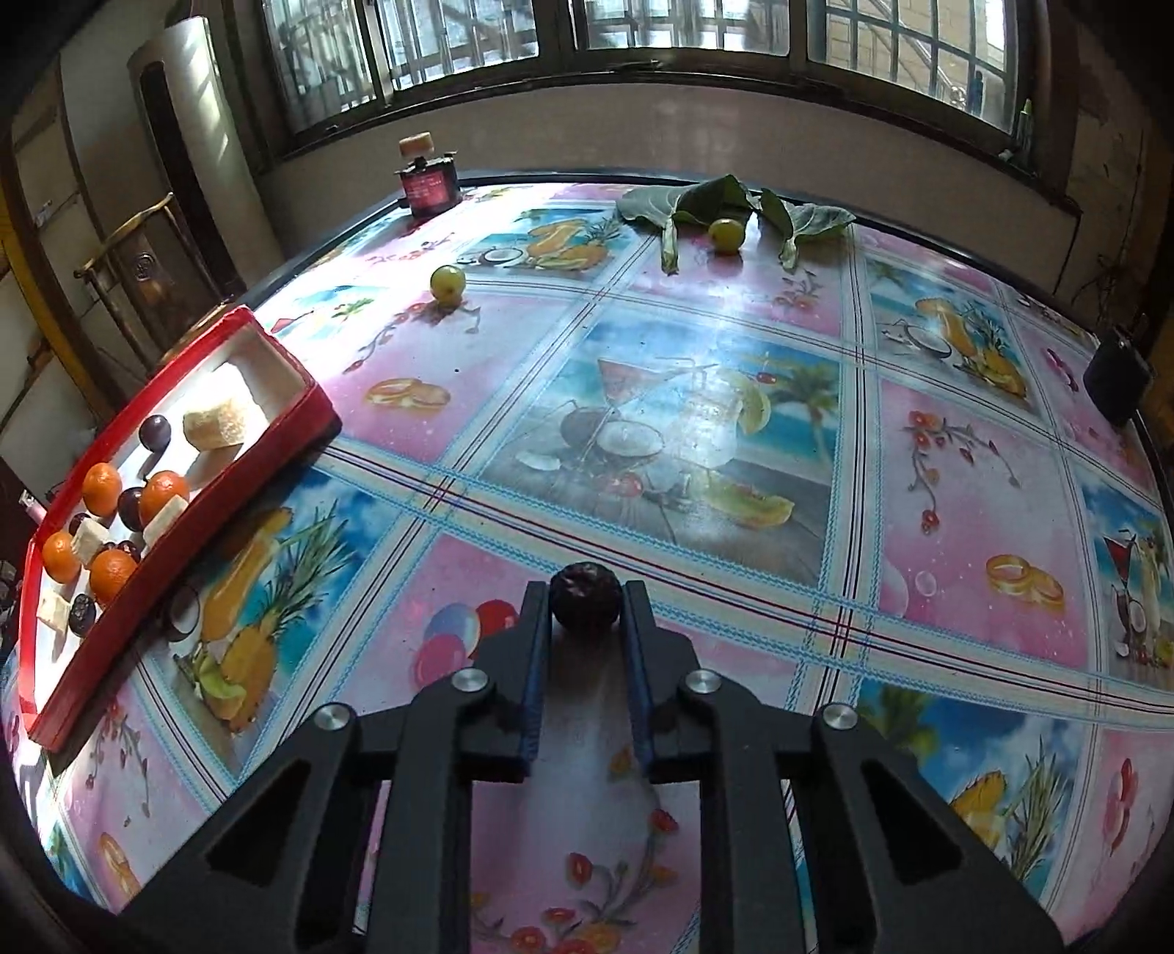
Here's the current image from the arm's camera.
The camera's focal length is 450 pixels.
If the gripper traveled in a straight line from the camera to each object, which trip would be longer, the dark plum or the leaves?
A) the dark plum B) the leaves
Answer: B) the leaves
If the wrist rolled 180 degrees so the camera is upside down, would the cake block at column 224, row 423 show up to the left or right of the dark plum?
A) right B) left
Answer: A) right
To push the cake block at column 224, row 423 off the nearer of the photo's left and right edges, which side of it do I poke, right or left?
A) left B) right
Answer: B) right
If the camera's view of one object were obstructed by the other after lining them up, which would be doing the obstructing, the leaves or the dark plum?
A) the leaves B) the dark plum
Answer: B) the dark plum
